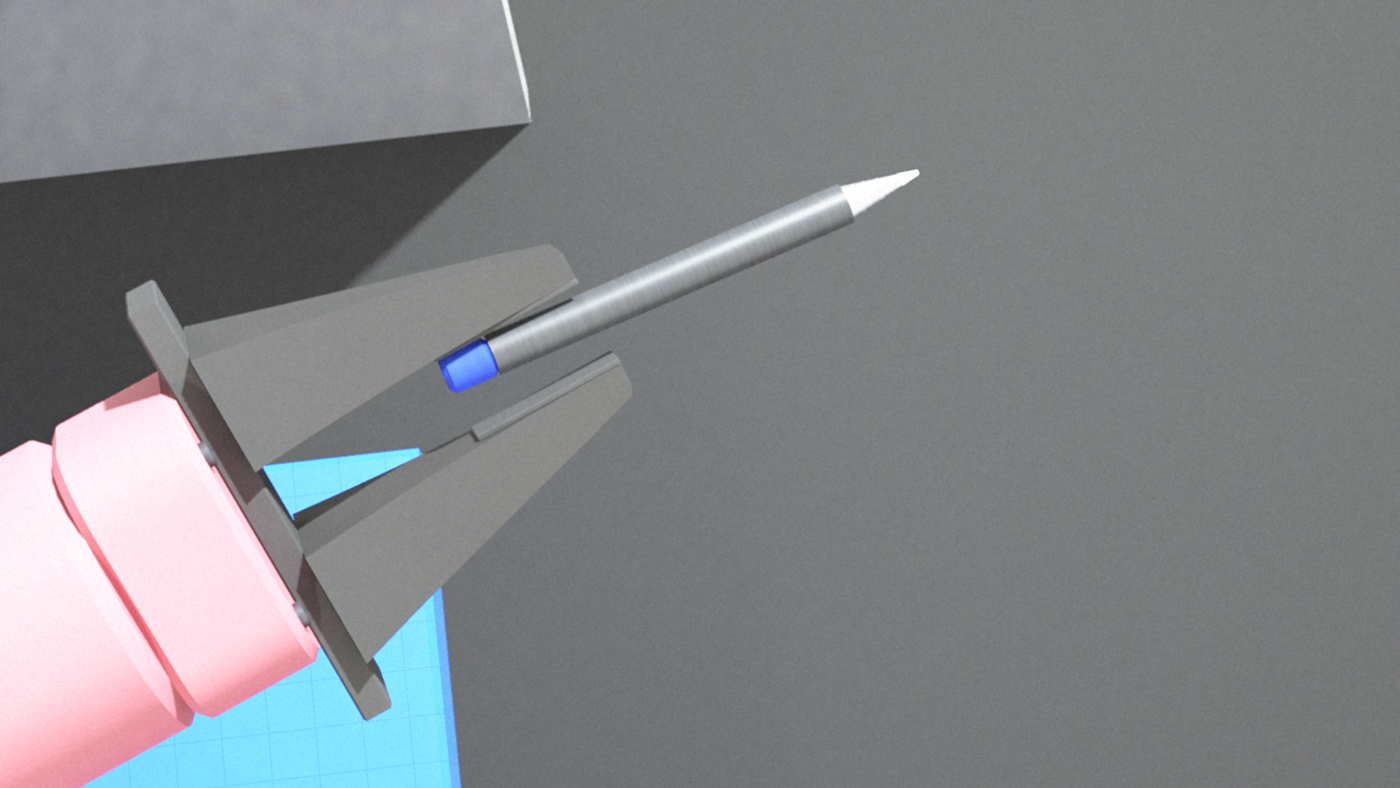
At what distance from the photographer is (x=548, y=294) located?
0.489 meters

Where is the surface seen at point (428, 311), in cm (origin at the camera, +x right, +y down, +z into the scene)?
(-4.9, -1.5, 48.2)

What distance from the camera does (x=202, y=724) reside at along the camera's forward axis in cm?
66.0

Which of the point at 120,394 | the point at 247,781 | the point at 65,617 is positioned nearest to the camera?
the point at 65,617

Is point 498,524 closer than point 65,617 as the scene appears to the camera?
No

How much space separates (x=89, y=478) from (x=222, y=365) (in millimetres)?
30

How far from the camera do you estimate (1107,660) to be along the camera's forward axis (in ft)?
4.621

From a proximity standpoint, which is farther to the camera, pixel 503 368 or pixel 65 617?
pixel 503 368

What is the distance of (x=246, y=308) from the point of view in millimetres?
1447

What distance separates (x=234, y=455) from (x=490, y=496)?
4.8cm

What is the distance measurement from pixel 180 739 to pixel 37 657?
20.8 centimetres

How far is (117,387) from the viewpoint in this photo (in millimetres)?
1439

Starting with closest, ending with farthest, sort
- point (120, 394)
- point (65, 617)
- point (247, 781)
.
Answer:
point (65, 617) < point (120, 394) < point (247, 781)

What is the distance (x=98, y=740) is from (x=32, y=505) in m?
0.043

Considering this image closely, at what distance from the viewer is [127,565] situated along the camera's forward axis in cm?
46.1

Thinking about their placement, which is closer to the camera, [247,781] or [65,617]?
[65,617]

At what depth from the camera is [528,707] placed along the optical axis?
1.406m

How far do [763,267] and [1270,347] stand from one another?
10.88 inches

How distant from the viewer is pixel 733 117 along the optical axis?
1.465 metres

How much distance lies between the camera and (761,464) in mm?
1429

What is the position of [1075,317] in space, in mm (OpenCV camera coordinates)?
(203, -41, 1443)

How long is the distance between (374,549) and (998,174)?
3.316ft

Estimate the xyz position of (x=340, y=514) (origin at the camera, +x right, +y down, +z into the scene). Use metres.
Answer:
(-0.066, 0.022, 0.492)
